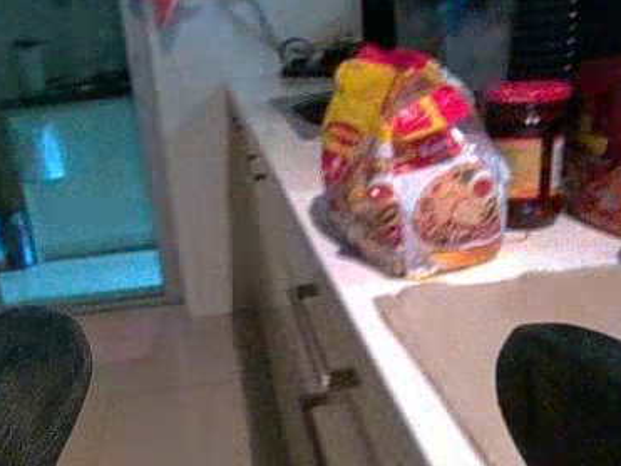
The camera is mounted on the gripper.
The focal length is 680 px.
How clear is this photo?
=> It is rather blurry and grainy.
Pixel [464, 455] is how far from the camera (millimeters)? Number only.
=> 304
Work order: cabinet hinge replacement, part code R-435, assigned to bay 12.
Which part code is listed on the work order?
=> R-435
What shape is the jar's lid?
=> The lid is round and flat.
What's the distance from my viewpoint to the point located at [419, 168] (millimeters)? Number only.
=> 480
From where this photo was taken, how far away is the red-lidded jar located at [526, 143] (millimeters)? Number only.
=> 540
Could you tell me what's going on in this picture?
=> A kitchen counter holds a colorful plastic food package and a dark jar, with drawers below, a tiled floor and a glass door to the left, seen between two dark gripper fingers.
